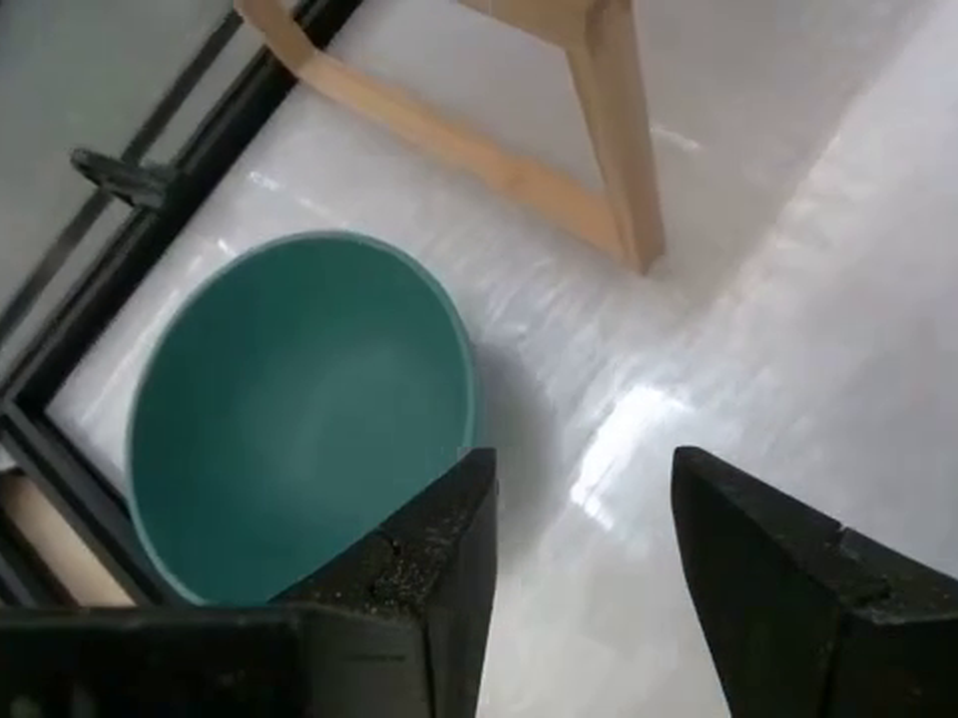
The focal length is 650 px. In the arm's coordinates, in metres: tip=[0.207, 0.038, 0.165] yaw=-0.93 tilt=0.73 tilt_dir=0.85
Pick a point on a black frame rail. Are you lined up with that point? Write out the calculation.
Black frame rail: pixel (102, 300)
Going straight down, the gripper lands at: (630, 554)
Gap right in the image ≈ -0.291 m
Gap up in the image ≈ 0.145 m
Image right, in the arm's axes = (cos(yaw), sin(yaw)) = (cos(-0.93), sin(-0.93)) = (0.598, -0.802)
Image up, in the arm's axes = (-sin(yaw), cos(yaw)) = (0.802, 0.598)
Move = gap right × image right + gap up × image up = -0.291 × (0.598, -0.802) + 0.145 × (0.802, 0.598) = (-0.058, 0.320) m
Goal = tip + move = (0.207, 0.038) + (-0.058, 0.320) = (0.149, 0.358) m
Length of the move = √((-0.058)² + 0.320²) = 0.325 m
Lined up (within 0.02 m)? 0.325 ≥ 0.02, so no
